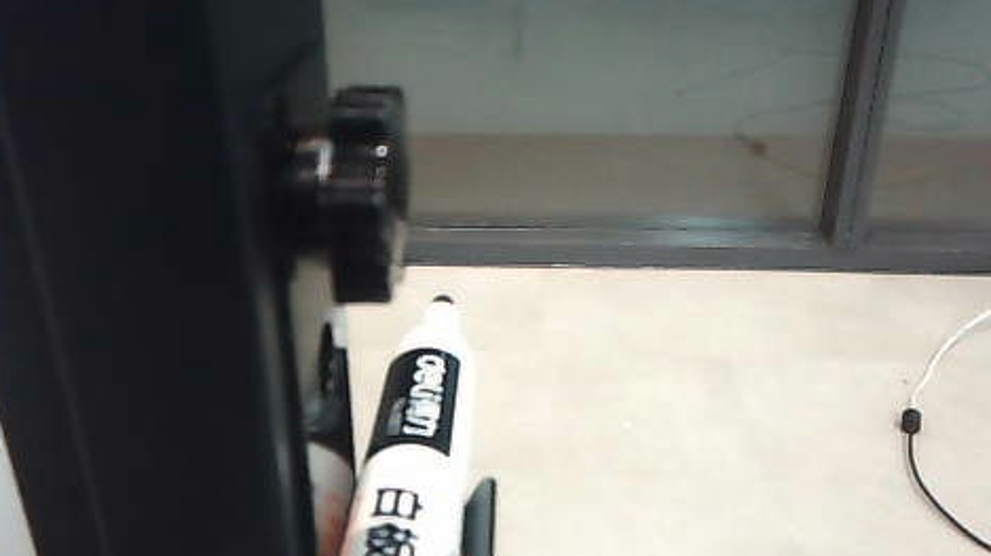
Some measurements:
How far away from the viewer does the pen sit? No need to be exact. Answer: 0.14 m
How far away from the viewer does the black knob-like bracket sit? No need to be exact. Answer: 0.09 m
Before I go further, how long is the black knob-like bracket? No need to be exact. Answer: 0.02 m
